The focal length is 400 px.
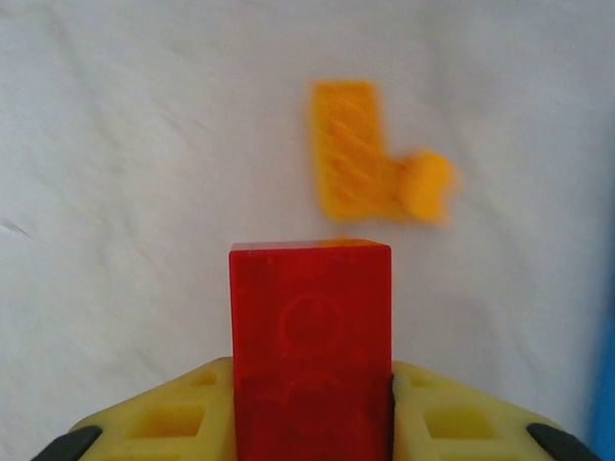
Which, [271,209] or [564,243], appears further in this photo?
[564,243]

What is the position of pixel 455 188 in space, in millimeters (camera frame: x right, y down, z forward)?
(85, -24, 227)

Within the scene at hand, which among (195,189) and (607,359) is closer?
(195,189)

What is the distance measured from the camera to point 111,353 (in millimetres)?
172

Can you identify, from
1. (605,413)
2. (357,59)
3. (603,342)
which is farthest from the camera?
(603,342)

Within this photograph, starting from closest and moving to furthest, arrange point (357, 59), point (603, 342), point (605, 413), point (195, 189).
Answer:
point (195, 189) < point (357, 59) < point (605, 413) < point (603, 342)

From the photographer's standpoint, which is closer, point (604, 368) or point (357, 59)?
point (357, 59)

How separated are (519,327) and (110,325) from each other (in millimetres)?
225

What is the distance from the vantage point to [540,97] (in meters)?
0.248

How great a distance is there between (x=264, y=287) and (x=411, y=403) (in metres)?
0.033

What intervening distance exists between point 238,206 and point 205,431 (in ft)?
0.449

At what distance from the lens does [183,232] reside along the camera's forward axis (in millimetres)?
183

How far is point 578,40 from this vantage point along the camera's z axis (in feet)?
0.849

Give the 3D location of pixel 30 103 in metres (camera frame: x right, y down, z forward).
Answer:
(-0.116, -0.053, 0.166)

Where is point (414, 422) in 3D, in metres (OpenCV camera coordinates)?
(0.017, 0.031, 0.064)

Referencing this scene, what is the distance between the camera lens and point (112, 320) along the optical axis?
173 millimetres

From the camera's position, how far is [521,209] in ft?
0.792

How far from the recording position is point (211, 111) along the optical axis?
0.188m

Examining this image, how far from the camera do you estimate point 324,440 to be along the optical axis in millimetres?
75

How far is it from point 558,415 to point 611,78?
8.84 inches

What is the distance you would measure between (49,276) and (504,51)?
27.3cm

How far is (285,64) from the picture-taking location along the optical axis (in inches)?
7.85
